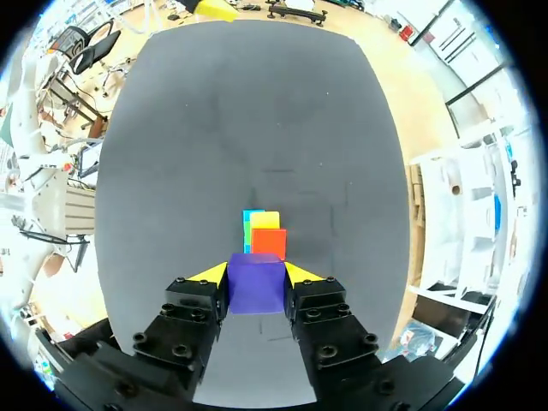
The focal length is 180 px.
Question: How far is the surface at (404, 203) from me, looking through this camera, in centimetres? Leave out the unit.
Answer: 30.8

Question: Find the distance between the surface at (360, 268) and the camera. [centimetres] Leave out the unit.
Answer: 28.4

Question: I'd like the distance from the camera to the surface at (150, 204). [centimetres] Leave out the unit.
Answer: 26.4

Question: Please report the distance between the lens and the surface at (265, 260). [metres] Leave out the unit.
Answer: 0.107

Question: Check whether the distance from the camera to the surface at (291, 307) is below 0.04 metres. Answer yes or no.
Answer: No

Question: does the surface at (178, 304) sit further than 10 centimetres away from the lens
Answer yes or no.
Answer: No

